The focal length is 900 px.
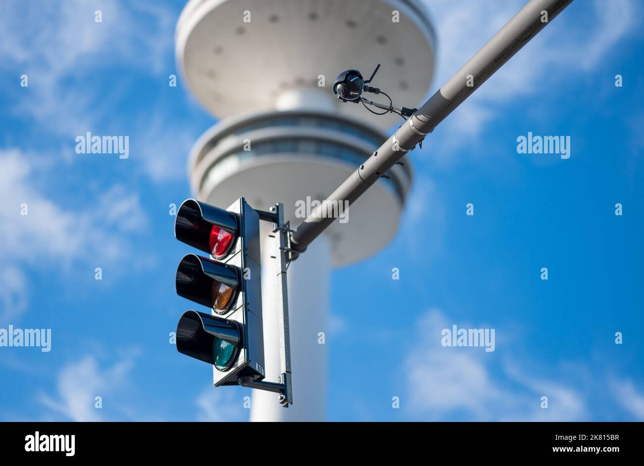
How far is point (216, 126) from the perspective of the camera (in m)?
40.9

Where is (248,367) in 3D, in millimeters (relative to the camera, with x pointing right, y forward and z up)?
(-612, 7449, -1123)

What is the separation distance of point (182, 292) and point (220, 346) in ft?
2.35

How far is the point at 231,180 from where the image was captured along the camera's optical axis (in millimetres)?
39719

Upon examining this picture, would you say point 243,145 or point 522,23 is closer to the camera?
point 522,23

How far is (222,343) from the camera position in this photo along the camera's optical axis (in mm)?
7805

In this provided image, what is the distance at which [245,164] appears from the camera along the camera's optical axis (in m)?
39.5

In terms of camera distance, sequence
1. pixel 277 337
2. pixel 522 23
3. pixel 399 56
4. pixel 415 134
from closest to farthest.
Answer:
pixel 522 23 < pixel 415 134 < pixel 277 337 < pixel 399 56

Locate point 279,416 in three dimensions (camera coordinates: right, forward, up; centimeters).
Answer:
(-177, 3700, -760)

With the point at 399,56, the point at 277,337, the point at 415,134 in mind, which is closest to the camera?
the point at 415,134

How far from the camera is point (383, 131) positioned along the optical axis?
41125 millimetres

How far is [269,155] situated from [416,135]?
3180cm

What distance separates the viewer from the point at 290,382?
27.3 ft

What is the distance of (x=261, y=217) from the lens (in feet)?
30.9

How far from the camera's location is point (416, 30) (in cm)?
4147

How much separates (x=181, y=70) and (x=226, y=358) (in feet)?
124

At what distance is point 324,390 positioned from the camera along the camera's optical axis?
38.8m

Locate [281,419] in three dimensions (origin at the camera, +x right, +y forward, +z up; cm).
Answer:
(-168, 3688, -770)

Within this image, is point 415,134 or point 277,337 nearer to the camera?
point 415,134

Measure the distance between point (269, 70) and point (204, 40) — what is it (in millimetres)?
3355

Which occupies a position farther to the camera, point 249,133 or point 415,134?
point 249,133

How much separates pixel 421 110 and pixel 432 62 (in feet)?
118

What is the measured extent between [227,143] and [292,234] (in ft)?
102
